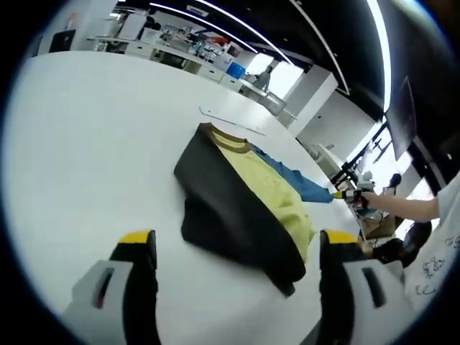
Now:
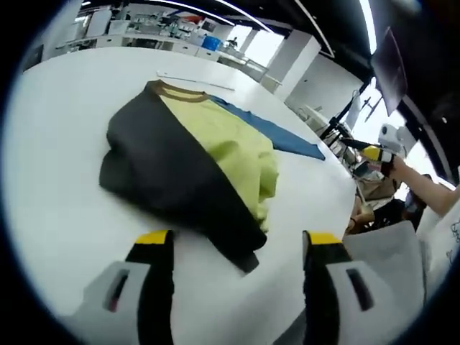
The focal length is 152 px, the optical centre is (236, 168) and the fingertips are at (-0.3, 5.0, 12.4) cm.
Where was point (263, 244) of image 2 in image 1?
[302, 275]
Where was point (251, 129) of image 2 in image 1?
[285, 183]
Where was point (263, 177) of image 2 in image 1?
[302, 229]
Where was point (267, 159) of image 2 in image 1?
[301, 214]
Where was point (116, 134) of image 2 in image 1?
[190, 185]
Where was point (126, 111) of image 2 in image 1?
[188, 157]
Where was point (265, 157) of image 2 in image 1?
[299, 212]
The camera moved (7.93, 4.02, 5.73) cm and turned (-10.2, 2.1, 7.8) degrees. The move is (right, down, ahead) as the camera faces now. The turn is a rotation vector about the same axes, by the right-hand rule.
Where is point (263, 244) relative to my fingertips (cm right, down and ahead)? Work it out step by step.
Same point in image 1: (302, 275)
Lens distortion: too large to triangulate
Depth ~ 13.2 cm
Right of the camera ~ 2.6 cm
Down from the camera ~ 7.3 cm
From the fingertips = (right, down, depth) - fingertips = (2.6, 7.3, 13.2) - (-0.3, 5.0, 12.4) = (2.9, 2.3, 0.8) cm
Between the fingers? no
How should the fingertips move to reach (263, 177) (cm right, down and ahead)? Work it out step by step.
Same point in image 1: (302, 229)
Lens distortion: too large to triangulate
Depth ~ 15.6 cm
Right of the camera = (x - centre x) * depth / focal length = (263 - 236) * 15.6 / 152 = 2.8 cm
Down from the camera = (y - centre y) * depth / focal length = (177 - 168) * 15.6 / 152 = 0.9 cm
From the fingertips = (right, down, depth) - fingertips = (2.8, 0.9, 15.6) - (-0.3, 5.0, 12.4) = (3.1, -4.1, 3.2) cm
Between the fingers? no
